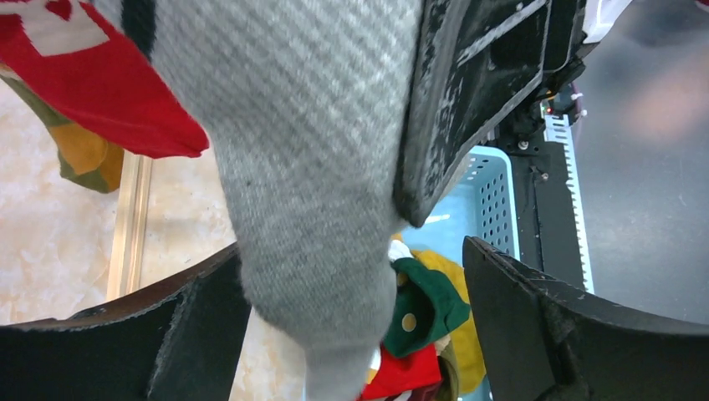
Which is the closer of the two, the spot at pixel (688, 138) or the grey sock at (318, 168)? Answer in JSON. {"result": "grey sock at (318, 168)"}
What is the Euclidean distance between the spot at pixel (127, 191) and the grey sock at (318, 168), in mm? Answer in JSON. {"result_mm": 463}
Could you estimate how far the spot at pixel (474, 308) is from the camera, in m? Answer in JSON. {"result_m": 0.132}
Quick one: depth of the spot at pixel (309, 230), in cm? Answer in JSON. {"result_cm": 7.6}
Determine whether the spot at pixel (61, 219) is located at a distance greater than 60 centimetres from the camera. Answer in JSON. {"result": false}
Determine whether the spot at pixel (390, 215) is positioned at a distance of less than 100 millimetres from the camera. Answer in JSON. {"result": true}
